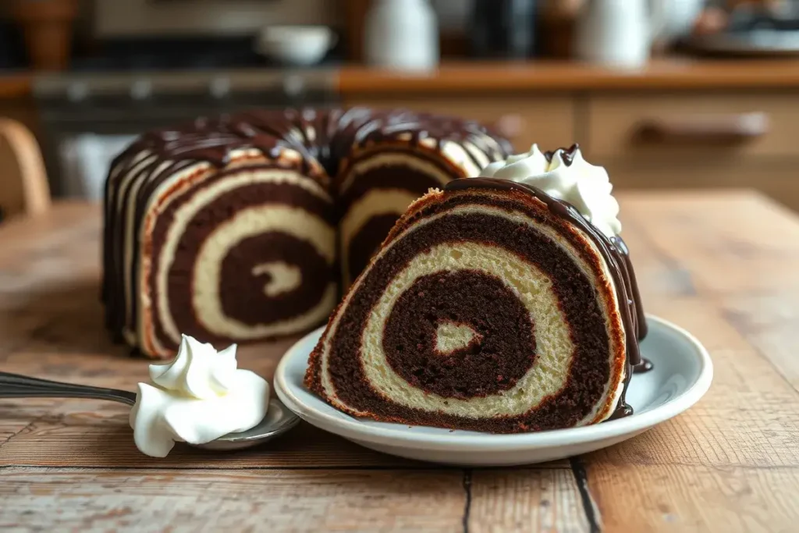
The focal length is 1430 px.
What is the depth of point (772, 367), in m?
0.671
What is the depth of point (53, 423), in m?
0.611
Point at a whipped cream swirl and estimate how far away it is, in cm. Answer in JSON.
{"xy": [565, 183], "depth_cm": 59.0}
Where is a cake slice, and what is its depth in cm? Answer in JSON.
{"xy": [492, 307], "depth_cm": 57.2}
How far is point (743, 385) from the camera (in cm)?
64.3
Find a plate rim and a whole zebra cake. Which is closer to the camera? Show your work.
Plate rim: pixel (498, 438), depth ≈ 52.8 cm
Whole zebra cake: pixel (263, 217), depth ≈ 77.2 cm
Depths: 52.8 < 77.2
Closer to the camera: plate rim
